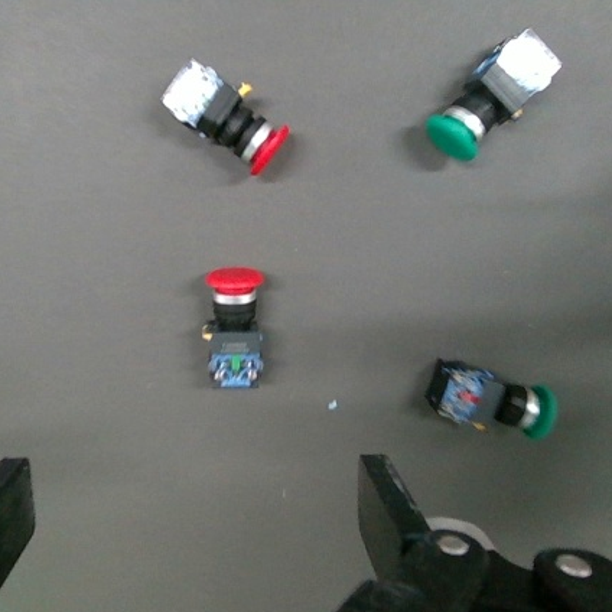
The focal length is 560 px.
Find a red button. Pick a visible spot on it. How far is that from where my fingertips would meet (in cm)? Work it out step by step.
Where the fingertips would meet: at (197, 493), depth ≈ 16.4 cm
Red button: at (235, 279), depth ≈ 37.2 cm
Forward = object depth − fingertip depth = 37.2 − 16.4 = 20.8 cm
Right of the fingertips ≈ 1.3 cm
Down from the fingertips ≈ -6.4 cm
Total distance = √(forward² + right² + down²) = √(20.8² + 1.3² + (-6.4)²) = 21.8 cm
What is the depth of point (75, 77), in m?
0.369
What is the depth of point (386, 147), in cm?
37.9
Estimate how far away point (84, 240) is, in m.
0.390
